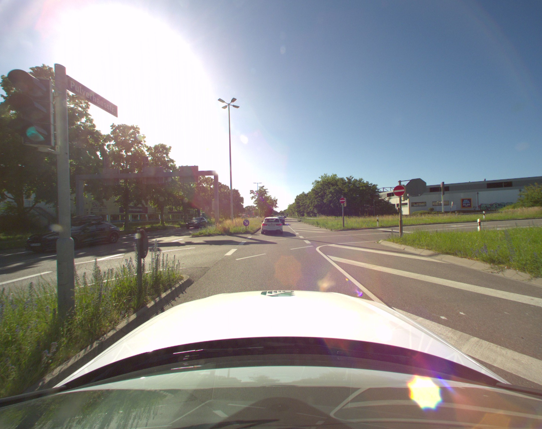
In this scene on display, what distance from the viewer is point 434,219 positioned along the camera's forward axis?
23.3 meters

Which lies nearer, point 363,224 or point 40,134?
point 40,134

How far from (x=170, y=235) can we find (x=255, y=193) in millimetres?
44383

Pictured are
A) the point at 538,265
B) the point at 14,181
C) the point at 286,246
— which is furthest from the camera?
the point at 14,181

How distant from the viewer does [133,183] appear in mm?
29829

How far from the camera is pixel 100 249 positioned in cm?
1135

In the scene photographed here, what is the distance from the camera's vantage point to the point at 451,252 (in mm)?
6920

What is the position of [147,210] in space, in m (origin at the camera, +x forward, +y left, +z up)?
(50.31, 31.47, 0.67)

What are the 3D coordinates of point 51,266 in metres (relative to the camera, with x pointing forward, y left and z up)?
(7.02, 7.72, -1.81)

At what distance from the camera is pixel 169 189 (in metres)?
34.7

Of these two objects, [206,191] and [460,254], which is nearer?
[460,254]

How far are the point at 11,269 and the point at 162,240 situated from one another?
303 inches

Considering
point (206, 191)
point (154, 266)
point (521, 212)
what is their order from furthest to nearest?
point (206, 191) > point (521, 212) > point (154, 266)

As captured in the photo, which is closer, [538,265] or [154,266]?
[154,266]

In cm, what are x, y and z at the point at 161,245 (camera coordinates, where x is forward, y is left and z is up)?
(1151, 642, -181)

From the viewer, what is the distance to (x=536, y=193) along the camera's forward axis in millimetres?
32370

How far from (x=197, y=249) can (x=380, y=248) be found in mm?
8370

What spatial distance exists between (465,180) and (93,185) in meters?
73.6

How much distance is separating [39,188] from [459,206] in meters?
76.5

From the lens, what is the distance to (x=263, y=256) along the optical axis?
7660 millimetres

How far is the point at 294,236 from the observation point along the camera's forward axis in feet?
48.6

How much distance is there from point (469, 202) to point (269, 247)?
207 feet

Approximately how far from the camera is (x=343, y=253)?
788 centimetres
